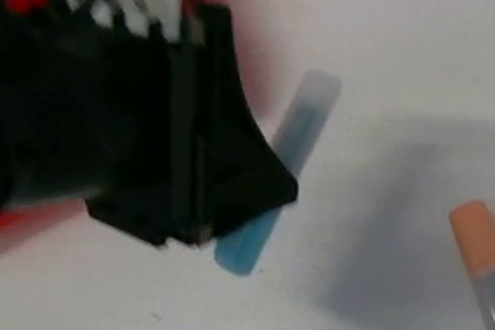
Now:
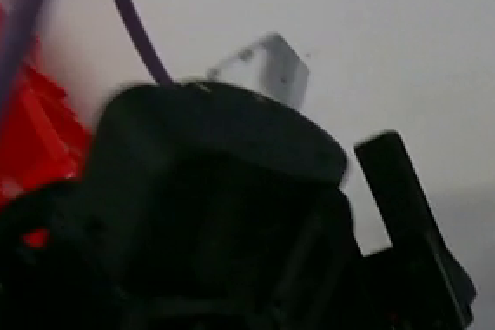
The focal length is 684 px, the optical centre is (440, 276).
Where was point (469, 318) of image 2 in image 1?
moved
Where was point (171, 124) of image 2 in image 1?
moved
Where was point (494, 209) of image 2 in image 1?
out of view
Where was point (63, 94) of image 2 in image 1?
out of view
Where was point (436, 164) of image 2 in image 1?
out of view
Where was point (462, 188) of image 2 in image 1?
out of view
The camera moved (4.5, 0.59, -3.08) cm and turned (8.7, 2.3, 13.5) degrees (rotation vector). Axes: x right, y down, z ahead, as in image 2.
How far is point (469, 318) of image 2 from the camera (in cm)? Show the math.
Match in image 1: it moved, so can't triangulate
Estimated depth ≈ 32.9 cm
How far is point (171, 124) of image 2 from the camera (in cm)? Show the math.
Match in image 1: it moved, so can't triangulate
Estimated depth ≈ 17.9 cm
